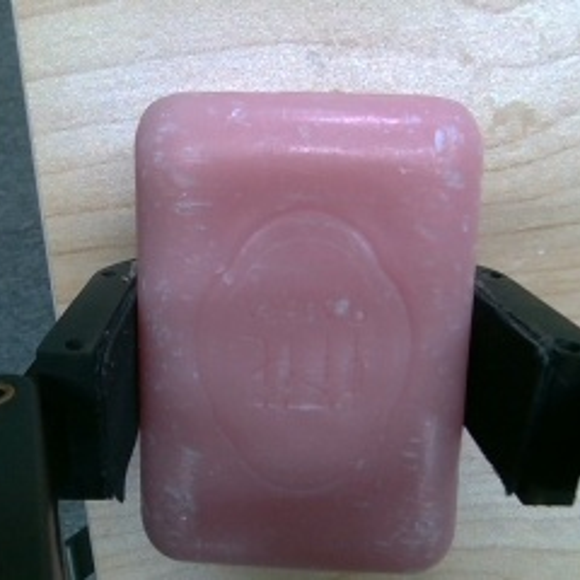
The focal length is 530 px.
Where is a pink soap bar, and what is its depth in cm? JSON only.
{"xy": [310, 189], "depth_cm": 7.2}
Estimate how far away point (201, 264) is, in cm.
7.5
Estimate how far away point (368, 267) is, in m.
0.07
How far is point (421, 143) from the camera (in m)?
0.07
